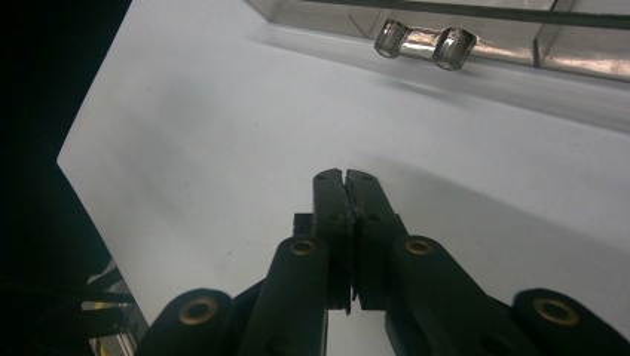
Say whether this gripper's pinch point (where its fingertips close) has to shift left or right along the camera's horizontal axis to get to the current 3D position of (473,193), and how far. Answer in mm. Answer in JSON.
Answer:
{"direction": "right", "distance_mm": 45}

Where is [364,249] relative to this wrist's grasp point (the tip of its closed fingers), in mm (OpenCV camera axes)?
(3, 10, -37)

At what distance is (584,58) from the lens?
3.62 inches

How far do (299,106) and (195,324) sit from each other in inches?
5.03

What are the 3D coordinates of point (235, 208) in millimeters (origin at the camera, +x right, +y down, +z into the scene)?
(-42, 17, 173)

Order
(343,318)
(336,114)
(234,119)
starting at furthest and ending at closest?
1. (234,119)
2. (336,114)
3. (343,318)

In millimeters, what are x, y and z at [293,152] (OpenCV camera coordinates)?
(-10, -13, 159)

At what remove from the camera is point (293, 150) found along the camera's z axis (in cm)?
16.0

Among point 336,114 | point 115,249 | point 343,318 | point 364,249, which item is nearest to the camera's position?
point 364,249

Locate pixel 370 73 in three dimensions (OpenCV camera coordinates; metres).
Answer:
(0.025, -0.047, 0.145)

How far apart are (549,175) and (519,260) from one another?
2.7cm

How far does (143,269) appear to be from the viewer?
0.690 feet

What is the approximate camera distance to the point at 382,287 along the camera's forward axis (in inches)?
2.98

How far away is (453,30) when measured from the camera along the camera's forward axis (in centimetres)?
10.6

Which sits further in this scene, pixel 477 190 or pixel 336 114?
pixel 336 114

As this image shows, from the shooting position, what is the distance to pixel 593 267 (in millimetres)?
87

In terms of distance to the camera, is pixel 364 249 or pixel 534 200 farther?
pixel 534 200

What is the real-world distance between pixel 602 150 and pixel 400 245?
7.1 centimetres

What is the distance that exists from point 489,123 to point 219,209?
138mm

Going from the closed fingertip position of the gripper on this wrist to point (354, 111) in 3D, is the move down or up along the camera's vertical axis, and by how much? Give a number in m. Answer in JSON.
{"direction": "up", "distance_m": 0.036}

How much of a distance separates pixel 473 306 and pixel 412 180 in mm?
72

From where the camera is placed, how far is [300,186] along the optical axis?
15.2cm

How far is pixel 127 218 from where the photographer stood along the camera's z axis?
236 mm

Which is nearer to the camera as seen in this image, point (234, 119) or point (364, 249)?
point (364, 249)

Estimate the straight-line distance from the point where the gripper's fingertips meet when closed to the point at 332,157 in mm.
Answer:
37

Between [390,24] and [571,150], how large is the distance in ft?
0.241

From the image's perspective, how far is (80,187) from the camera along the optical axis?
296mm
